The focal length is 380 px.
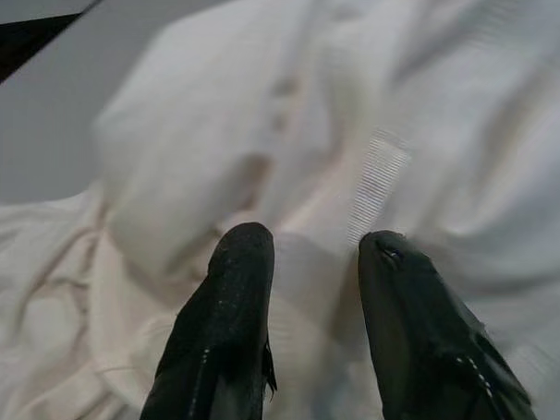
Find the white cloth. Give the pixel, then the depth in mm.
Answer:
(262,102), 117 mm

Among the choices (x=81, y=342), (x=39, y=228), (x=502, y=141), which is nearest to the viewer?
(x=502, y=141)

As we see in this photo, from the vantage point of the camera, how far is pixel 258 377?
0.066 metres

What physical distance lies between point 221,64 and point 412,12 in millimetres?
60

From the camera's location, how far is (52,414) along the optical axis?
18.2 centimetres

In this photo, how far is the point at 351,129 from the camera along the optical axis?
4.34 inches

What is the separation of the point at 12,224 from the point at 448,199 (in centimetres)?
30.7

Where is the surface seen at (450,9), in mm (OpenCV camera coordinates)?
(49, -57, 106)

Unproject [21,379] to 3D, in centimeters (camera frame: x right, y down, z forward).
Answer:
(-13.8, 9.1, 20.0)

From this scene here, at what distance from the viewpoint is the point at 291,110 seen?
115 mm

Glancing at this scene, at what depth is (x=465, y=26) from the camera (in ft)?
0.349

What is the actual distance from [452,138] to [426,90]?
1.6 centimetres

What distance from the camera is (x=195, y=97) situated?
0.400ft

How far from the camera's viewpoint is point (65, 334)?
0.206m

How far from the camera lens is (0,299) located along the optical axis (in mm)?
243

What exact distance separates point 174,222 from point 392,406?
0.082 metres

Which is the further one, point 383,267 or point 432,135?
point 432,135

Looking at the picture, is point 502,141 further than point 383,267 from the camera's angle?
Yes
